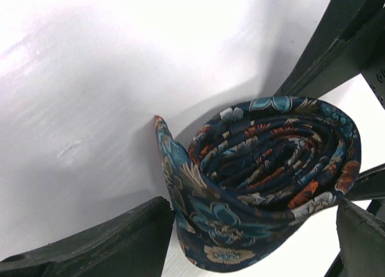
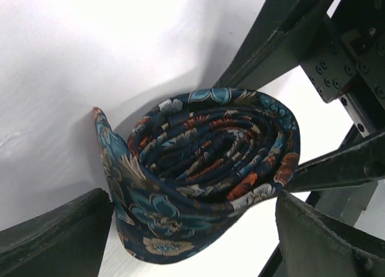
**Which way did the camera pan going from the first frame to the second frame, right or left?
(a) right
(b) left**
(a) right

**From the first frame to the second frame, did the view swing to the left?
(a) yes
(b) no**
(b) no

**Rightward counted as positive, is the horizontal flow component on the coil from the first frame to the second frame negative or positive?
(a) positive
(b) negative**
(b) negative

